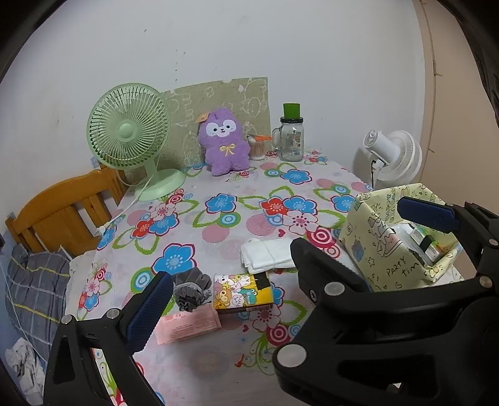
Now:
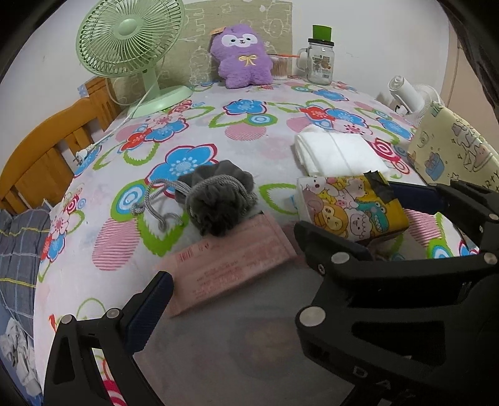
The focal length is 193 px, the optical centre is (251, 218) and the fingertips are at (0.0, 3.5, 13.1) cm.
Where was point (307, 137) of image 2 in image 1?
[247, 248]
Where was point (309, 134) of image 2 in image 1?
[249, 245]
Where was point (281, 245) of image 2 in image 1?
[214, 320]
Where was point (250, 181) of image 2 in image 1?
[207, 281]
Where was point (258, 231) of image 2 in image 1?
[205, 312]
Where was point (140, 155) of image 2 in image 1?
[147, 246]
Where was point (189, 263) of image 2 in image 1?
[170, 322]
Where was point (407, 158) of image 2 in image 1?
[341, 242]
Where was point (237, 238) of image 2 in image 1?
[194, 314]
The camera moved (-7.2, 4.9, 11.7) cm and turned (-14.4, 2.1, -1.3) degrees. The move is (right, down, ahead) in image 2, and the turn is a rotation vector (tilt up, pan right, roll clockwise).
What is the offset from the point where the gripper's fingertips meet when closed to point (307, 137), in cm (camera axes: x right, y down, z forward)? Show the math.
Same point in image 1: (247, 248)
Lens distortion: too large to triangulate
Depth by eye ~ 16.6 cm
Right of the camera ~ 5.3 cm
Down from the camera ~ -7.6 cm
Offset = (right, down, depth) - fingertips = (5.3, -7.6, 16.6) - (0.0, 3.5, 13.1) = (5.3, -11.1, 3.5) cm
Would the fingertips close on that exact spot? no
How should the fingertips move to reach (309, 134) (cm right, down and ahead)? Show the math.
Same point in image 1: (249, 245)
Lens distortion: too large to triangulate
Depth by eye ~ 16.9 cm
Right of the camera ~ 5.7 cm
Down from the camera ~ -8.1 cm
Offset = (right, down, depth) - fingertips = (5.7, -8.1, 16.9) - (0.0, 3.5, 13.1) = (5.7, -11.6, 3.8) cm
Would the fingertips close on that exact spot? no
